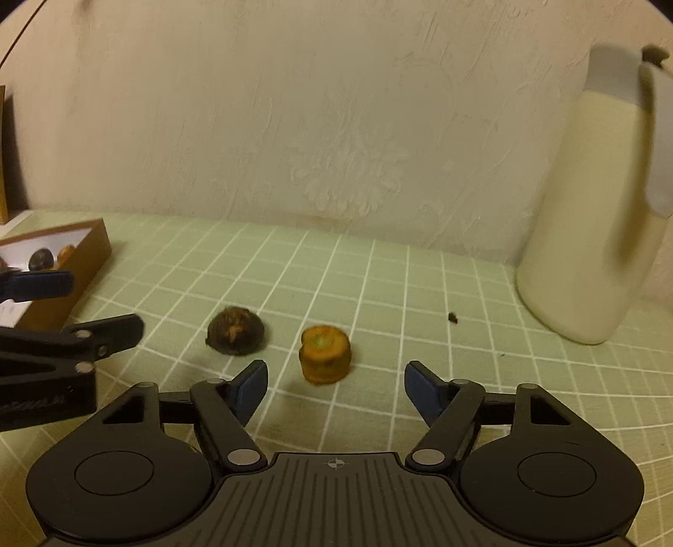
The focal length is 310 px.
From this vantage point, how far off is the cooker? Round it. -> I can't spot any cooker.
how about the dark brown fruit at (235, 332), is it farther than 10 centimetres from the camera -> Yes.
